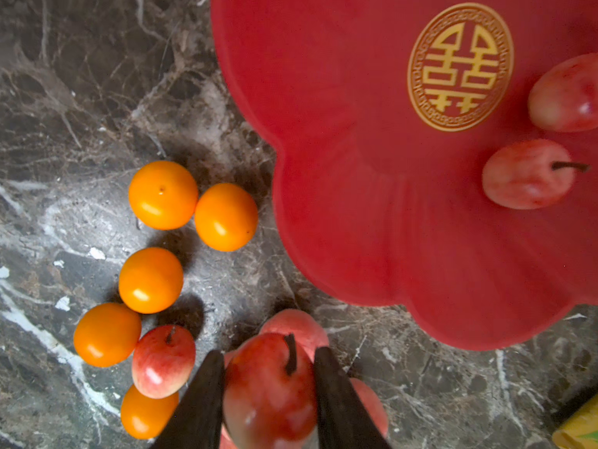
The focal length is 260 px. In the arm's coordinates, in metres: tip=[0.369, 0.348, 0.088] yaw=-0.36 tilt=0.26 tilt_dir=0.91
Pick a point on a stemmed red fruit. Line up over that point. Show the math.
Stemmed red fruit: pixel (530, 170)
Spot straight below the gripper: (270, 364)
Offset right in the picture ≈ 0.133 m
Offset up in the picture ≈ 0.063 m
Picture right, in the arm's axes = (cos(yaw), sin(yaw)) = (cos(-0.36), sin(-0.36)) = (0.936, -0.352)
Picture up, in the arm's axes = (-sin(yaw), cos(yaw)) = (0.352, 0.936)
Move = offset right × picture right + offset up × picture up = 0.133 × (0.936, -0.352) + 0.063 × (0.352, 0.936) = (0.147, 0.012) m
New position = tip + move = (0.369, 0.348) + (0.147, 0.012) = (0.516, 0.360) m
Length of the move = √(0.147² + 0.012²) = 0.147 m
Lined up to begin with (within 0.02 m)? 0.147 ≥ 0.02, so no
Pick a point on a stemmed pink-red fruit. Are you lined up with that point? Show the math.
Stemmed pink-red fruit: pixel (163, 364)
Spot straight below the gripper: (270, 364)
Offset right in the picture ≈ -0.056 m
Offset up in the picture ≈ -0.036 m
Picture right, in the arm's axes = (cos(yaw), sin(yaw)) = (cos(-0.36), sin(-0.36)) = (0.936, -0.352)
Picture up, in the arm's axes = (-sin(yaw), cos(yaw)) = (0.352, 0.936)
Move = offset right × picture right + offset up × picture up = -0.056 × (0.936, -0.352) + (-0.036) × (0.352, 0.936) = (-0.065, -0.014) m
New position = tip + move = (0.369, 0.348) + (-0.065, -0.014) = (0.304, 0.334) m
Length of the move = √((-0.065)² + (-0.014)²) = 0.066 m
Lined up (within 0.02 m)? 0.066 ≥ 0.02, so no
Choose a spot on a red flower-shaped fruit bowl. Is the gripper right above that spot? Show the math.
Red flower-shaped fruit bowl: pixel (380, 79)
Spot straight below the gripper: (270, 364)
Offset right in the picture ≈ 0.066 m
Offset up in the picture ≈ 0.107 m
Picture right, in the arm's axes = (cos(yaw), sin(yaw)) = (cos(-0.36), sin(-0.36)) = (0.936, -0.352)
Picture up, in the arm's axes = (-sin(yaw), cos(yaw)) = (0.352, 0.936)
Move = offset right × picture right + offset up × picture up = 0.066 × (0.936, -0.352) + 0.107 × (0.352, 0.936) = (0.099, 0.077) m
New position = tip + move = (0.369, 0.348) + (0.099, 0.077) = (0.468, 0.425) m
Length of the move = √(0.099² + 0.077²) = 0.125 m
Lined up (within 0.02 m)? 0.125 ≥ 0.02, so no
